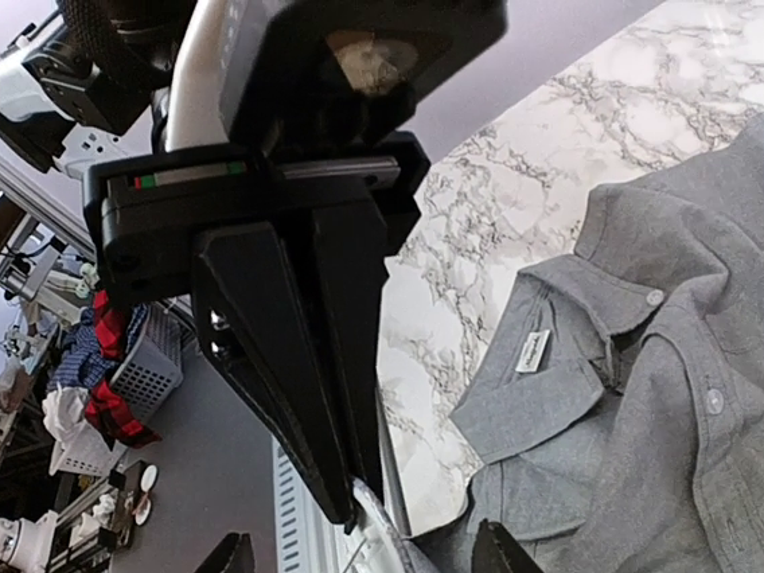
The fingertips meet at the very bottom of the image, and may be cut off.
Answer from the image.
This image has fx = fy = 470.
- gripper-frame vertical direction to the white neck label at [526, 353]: Down.
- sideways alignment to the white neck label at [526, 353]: Right: 5 inches.
